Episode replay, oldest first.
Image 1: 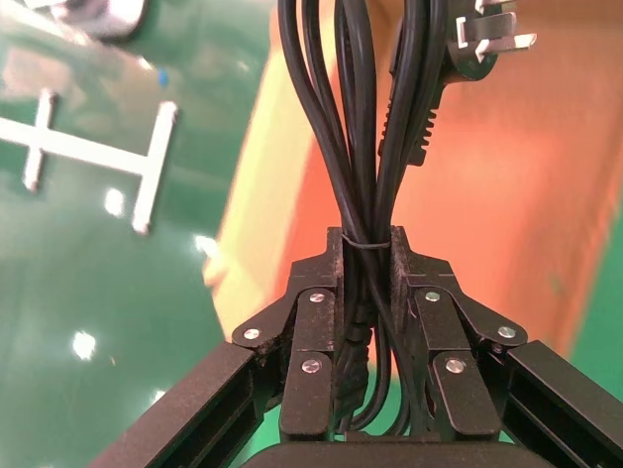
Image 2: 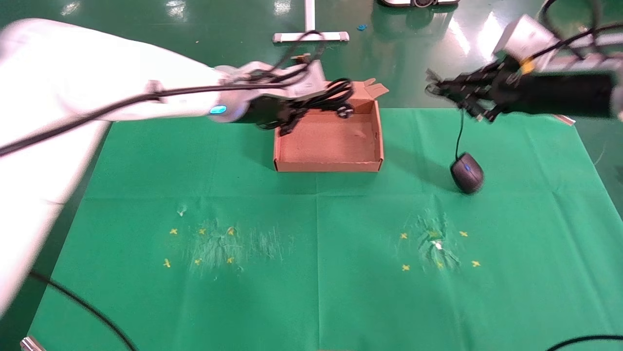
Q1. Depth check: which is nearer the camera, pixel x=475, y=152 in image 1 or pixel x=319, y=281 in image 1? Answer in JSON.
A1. {"answer": "pixel x=319, y=281 in image 1"}

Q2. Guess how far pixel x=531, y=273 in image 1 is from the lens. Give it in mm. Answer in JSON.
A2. {"answer_mm": 240}

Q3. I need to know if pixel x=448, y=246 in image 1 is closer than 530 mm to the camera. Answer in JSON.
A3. {"answer": true}

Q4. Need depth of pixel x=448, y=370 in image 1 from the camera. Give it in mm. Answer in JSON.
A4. {"answer_mm": 91}

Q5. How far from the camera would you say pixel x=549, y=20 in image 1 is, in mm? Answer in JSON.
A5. {"answer_mm": 245}

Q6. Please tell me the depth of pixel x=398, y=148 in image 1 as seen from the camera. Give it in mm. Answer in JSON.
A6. {"answer_mm": 135}

